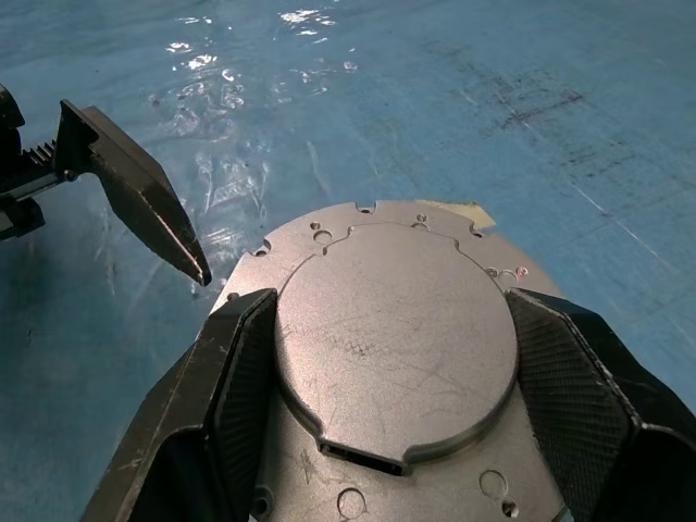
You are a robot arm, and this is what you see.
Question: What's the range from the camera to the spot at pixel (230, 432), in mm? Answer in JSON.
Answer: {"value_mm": 67}

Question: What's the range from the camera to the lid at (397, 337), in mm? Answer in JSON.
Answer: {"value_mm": 92}

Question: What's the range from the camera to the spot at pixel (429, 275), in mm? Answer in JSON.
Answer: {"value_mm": 102}

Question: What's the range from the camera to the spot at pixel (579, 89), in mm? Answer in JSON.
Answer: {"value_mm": 251}

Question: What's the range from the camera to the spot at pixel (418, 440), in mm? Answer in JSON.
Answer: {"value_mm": 78}

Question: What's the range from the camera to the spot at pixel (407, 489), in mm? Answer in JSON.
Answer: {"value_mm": 76}

